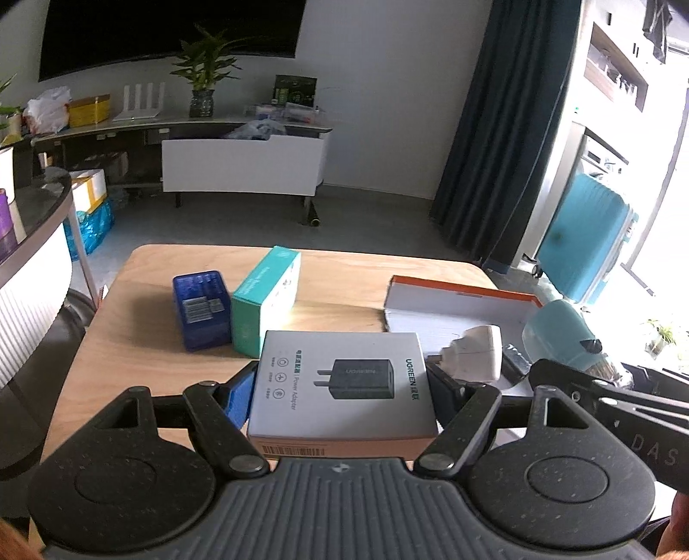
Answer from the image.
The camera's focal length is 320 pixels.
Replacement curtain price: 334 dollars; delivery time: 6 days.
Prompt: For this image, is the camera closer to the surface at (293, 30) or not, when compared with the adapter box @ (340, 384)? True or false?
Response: false

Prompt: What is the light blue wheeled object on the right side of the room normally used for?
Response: Carrying belongings while travelling.

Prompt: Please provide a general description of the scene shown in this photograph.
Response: A black gripper holds a small printed box above a light wooden table in an indoor room. Other small boxes and an open container holding several items rest on the table. In the background there are a desk with a potted plant, a dark curtain and a light blue suitcase.

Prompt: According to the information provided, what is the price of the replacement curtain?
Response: The price of the replacement curtain is 334 dollars.

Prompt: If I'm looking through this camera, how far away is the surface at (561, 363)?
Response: about 133 millimeters

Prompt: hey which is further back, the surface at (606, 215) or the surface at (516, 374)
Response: the surface at (606, 215)

